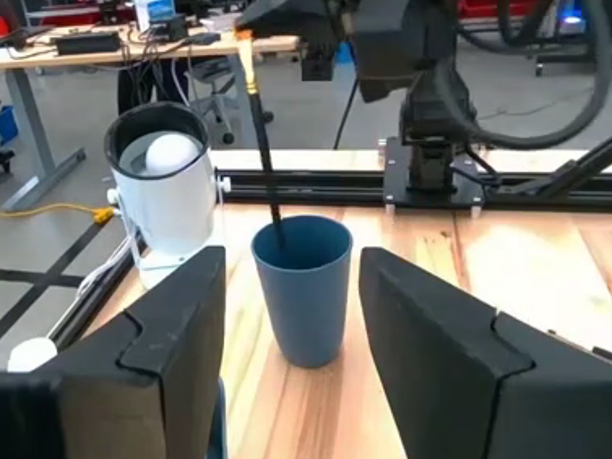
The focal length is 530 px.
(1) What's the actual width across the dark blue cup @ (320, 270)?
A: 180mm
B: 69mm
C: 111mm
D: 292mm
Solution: B
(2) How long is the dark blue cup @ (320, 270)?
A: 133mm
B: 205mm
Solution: A
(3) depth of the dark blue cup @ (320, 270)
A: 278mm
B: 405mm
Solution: B
